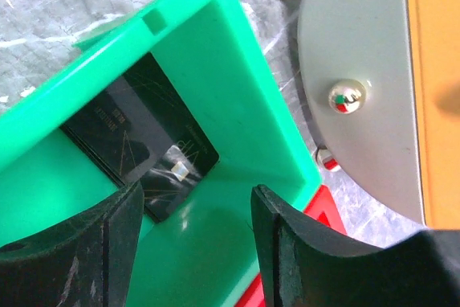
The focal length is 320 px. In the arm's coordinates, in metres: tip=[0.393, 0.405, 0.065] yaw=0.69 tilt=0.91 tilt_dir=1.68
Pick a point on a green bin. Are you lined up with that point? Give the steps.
Green bin: at (20, 177)
Going straight down, the gripper lands at: (158, 168)
Offset right in the picture ≈ -0.071 m
Offset up in the picture ≈ 0.004 m
Picture right, in the arm's axes = (cos(yaw), sin(yaw)) = (cos(0.69), sin(0.69)) = (0.771, 0.637)
Picture up, in the arm's axes = (-sin(yaw), cos(yaw)) = (-0.637, 0.771)
Move = offset right × picture right + offset up × picture up = -0.071 × (0.771, 0.637) + 0.004 × (-0.637, 0.771) = (-0.057, -0.042) m
Goal = tip + move = (0.393, 0.405) + (-0.057, -0.042) = (0.336, 0.363) m
Distance to move = √((-0.057)² + (-0.042)²) = 0.071 m
Lined up (within 0.02 m)? 0.071 ≥ 0.02, so no
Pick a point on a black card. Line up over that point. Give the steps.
Black card: at (137, 130)
Going straight down, the gripper lands at: (158, 168)
Offset right in the picture ≈ -0.012 m
Offset up in the picture ≈ 0.023 m
Picture right, in the arm's axes = (cos(yaw), sin(yaw)) = (cos(0.69), sin(0.69)) = (0.771, 0.637)
Picture up, in the arm's axes = (-sin(yaw), cos(yaw)) = (-0.637, 0.771)
Move = offset right × picture right + offset up × picture up = -0.012 × (0.771, 0.637) + 0.023 × (-0.637, 0.771) = (-0.024, 0.010) m
Goal = tip + move = (0.393, 0.405) + (-0.024, 0.010) = (0.369, 0.415) m
Distance to move = √((-0.024)² + 0.010²) = 0.026 m
Lined up already (within 0.02 m)? 0.026 ≥ 0.02, so no
